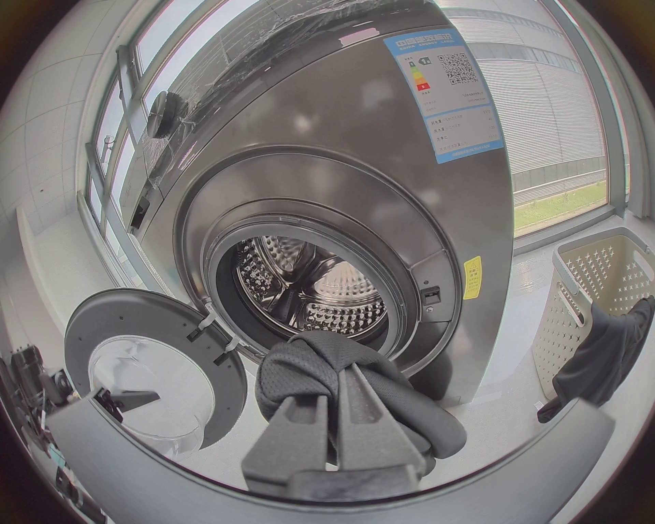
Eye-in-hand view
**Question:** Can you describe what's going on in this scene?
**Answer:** A gripper is holding a dark grey piece of fabric in front of a front-loading washing machine whose round door is open. To the right stands a light-coloured laundry basket with another dark cloth draped over it. Large windows behind the machine let in daylight and show some grass outside.

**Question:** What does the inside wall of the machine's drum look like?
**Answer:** It is shiny metal covered in small raised bumps.

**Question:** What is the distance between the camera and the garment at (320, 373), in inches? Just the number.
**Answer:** 2.6

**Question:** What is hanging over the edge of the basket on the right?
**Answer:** A dark piece of cloth

